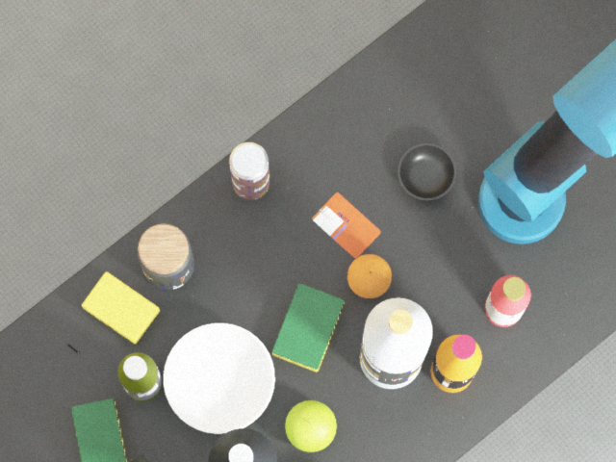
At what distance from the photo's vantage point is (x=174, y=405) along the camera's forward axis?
9.637 feet

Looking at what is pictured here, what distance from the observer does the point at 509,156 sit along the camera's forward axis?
9.283 feet

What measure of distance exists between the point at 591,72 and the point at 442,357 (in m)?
0.632

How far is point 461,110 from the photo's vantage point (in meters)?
3.069

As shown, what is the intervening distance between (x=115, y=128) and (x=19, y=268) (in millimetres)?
304

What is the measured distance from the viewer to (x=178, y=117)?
3832mm

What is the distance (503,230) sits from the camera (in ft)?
9.834

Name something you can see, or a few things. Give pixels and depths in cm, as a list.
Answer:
- can [249, 170]: 291.2 cm
- bottle [395, 343]: 272.4 cm

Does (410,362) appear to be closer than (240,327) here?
Yes

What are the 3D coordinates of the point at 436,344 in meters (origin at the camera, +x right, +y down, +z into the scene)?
(0.181, 0.159, 2.999)

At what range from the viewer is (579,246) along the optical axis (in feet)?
9.937

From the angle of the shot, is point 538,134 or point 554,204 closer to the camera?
point 538,134

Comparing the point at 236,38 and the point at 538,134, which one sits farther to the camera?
the point at 236,38

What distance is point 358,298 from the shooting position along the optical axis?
3012mm

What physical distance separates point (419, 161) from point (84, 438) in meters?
0.616

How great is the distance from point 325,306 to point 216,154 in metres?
0.892

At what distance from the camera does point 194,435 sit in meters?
2.972

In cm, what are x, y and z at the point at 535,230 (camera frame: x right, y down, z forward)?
(32.0, -0.1, 299.8)
